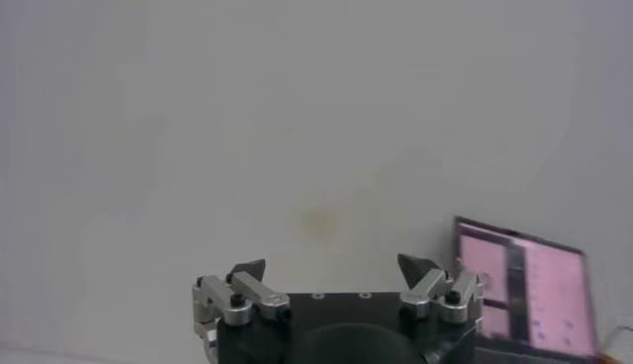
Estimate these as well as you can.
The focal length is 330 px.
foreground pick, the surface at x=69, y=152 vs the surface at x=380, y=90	the surface at x=69, y=152
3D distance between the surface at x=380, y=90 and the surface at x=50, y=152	627 mm
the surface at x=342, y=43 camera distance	676 mm
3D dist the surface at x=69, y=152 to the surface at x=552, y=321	982 mm
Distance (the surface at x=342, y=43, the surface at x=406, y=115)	203 mm
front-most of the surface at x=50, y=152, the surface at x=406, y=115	the surface at x=50, y=152
